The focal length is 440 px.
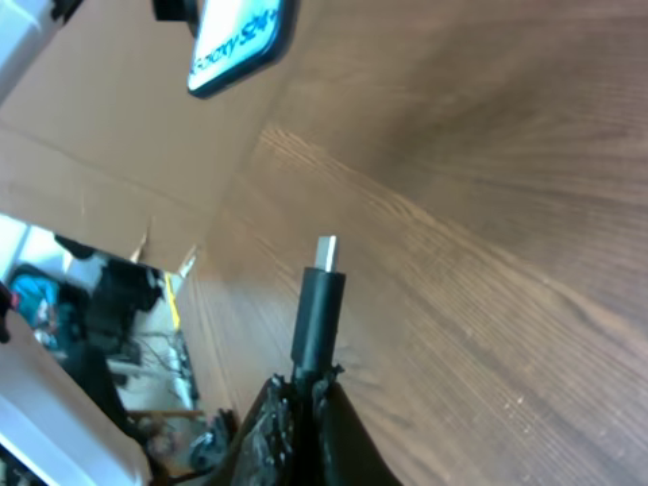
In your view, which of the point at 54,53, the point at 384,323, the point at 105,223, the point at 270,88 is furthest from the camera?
the point at 270,88

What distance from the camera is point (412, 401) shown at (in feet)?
1.247

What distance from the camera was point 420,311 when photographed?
40.8cm

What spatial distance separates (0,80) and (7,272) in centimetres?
344.3

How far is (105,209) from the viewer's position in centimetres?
79.6

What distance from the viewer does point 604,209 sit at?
1.029 ft

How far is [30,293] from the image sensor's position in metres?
2.958

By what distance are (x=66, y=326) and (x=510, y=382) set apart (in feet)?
10.762

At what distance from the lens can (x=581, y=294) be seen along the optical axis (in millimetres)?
306

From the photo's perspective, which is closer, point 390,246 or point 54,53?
point 390,246

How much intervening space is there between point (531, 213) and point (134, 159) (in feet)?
2.239

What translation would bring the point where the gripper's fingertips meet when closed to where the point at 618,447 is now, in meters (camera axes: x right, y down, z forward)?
(0.175, 0.086, 0.164)

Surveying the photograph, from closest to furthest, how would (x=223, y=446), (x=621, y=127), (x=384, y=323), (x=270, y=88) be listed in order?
(x=621, y=127) → (x=384, y=323) → (x=223, y=446) → (x=270, y=88)

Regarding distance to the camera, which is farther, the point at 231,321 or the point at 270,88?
the point at 270,88

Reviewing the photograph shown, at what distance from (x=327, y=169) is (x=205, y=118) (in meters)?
0.326

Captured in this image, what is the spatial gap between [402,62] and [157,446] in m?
0.541

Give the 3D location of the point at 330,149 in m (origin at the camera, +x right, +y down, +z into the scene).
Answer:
(0.008, -0.138, 0.643)

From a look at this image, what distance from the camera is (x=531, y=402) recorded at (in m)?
0.305

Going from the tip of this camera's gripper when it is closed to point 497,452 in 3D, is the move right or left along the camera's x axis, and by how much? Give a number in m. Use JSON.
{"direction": "right", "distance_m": 0.124}

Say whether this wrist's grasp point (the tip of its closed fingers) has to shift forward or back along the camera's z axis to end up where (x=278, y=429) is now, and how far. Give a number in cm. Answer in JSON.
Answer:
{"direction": "back", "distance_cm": 2.7}

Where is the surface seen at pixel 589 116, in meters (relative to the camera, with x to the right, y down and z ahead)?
(0.209, -0.100, 0.347)

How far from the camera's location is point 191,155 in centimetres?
83.3

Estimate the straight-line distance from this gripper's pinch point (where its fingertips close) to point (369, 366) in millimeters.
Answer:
352

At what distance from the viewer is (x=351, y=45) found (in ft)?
2.321

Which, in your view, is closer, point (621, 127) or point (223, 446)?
point (621, 127)

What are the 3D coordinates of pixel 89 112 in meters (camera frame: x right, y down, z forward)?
(-0.396, -0.220, 0.726)

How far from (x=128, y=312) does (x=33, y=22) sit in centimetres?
323.5
